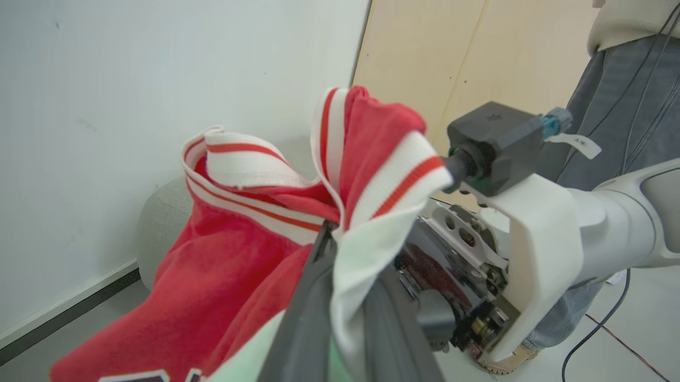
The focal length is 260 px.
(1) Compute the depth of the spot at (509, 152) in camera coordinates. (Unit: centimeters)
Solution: 10.9
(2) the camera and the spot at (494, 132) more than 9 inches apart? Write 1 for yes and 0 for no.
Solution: 0
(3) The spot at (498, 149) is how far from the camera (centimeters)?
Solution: 10.8
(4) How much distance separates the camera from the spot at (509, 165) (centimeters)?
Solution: 11.3
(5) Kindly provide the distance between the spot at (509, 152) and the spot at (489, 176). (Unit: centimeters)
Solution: 1.3
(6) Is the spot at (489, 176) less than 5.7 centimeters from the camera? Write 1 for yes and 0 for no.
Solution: 0
